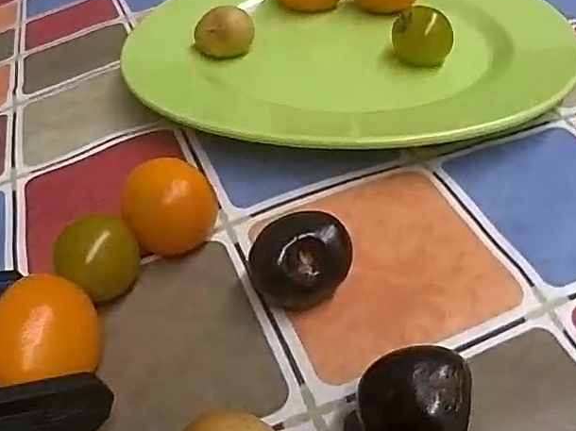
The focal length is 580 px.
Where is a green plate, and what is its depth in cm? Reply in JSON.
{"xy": [317, 81], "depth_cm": 24.2}
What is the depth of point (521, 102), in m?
0.189
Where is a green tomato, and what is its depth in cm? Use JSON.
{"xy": [422, 30], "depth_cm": 22.3}
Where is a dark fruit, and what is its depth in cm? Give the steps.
Pixel: (301, 256)
Edge pixels: (248, 260), (351, 260)
Span in pixels = 351 − 248 = 103 px
True span ≈ 2.8 cm
Distance from the camera = focal length × true span / span in pixels = 580 × 2.8 / 103 = 15.8 cm
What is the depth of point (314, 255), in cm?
15.5
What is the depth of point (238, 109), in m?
0.216
